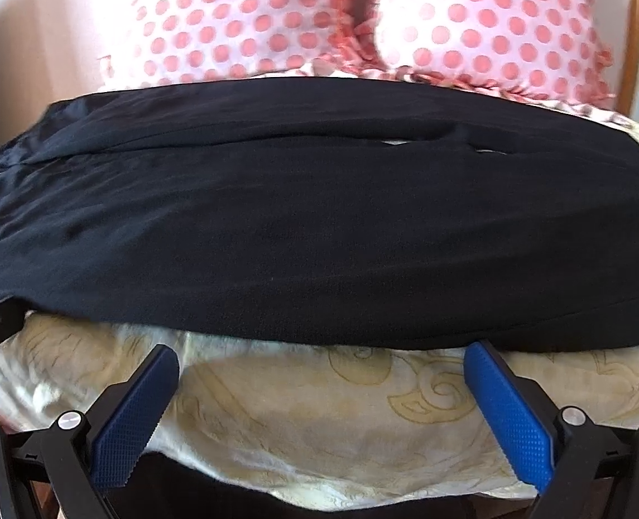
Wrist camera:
distance from the surface at (217, 135) to the surface at (342, 295) is roughly 20 cm
As the crow flies, the surface at (210, 159) to the surface at (190, 413) is 18 cm.
The distance between the lens and the surface at (217, 135) is 26 cm.
Of the surface at (210, 159) and the surface at (190, 413), the more remote from the camera is the surface at (210, 159).
The segment joining the surface at (62, 270) and the surface at (529, 231) has a length of 24 cm.
Measured from the camera, the closer of the surface at (66, 326) and the surface at (529, 231) is the surface at (66, 326).
